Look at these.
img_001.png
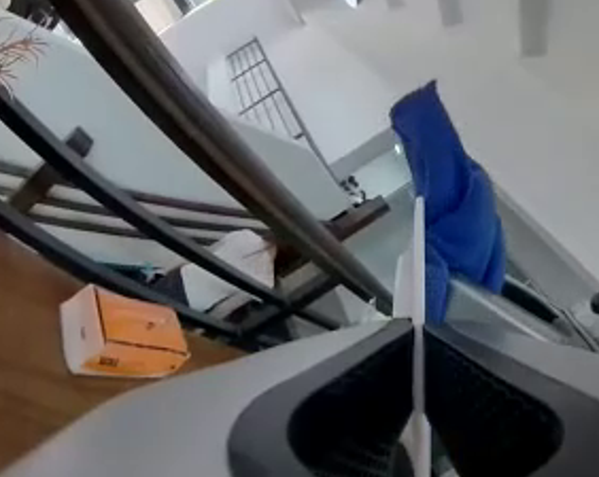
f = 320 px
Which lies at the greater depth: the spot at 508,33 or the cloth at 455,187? the spot at 508,33
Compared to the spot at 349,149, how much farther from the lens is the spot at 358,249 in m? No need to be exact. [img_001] 1.4 m
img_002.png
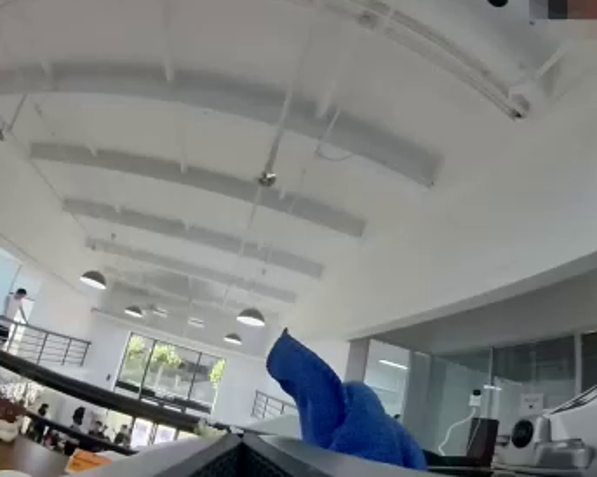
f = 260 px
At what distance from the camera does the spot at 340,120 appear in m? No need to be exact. 2.7 m
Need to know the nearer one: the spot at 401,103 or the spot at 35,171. the spot at 401,103
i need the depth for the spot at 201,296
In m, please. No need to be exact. 6.1 m
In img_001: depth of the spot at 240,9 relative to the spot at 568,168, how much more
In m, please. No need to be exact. 3.9 m
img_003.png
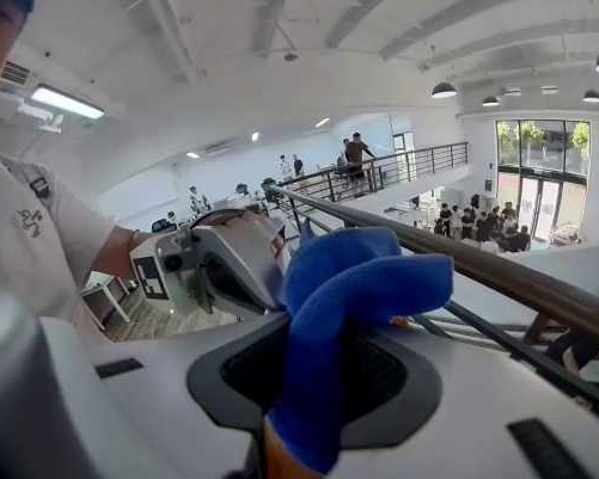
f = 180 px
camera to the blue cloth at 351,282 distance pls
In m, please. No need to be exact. 0.1 m
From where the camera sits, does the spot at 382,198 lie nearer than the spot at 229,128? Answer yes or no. no
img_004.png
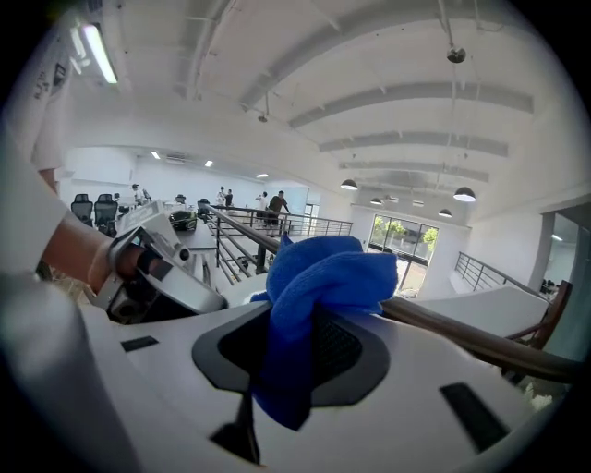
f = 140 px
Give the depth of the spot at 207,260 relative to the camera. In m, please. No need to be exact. 2.4 m
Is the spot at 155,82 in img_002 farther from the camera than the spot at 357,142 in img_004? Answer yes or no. no
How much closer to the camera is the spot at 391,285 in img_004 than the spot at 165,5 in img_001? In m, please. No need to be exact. 5.8 m
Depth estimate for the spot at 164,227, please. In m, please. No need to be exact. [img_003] 2.8 m
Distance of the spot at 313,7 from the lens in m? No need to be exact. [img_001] 5.8 m
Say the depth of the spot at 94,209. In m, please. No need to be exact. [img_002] 4.4 m
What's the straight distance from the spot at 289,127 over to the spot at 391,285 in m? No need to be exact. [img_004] 4.8 m
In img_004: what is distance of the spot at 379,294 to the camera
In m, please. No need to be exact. 0.1 m
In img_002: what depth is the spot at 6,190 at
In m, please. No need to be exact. 2.8 m
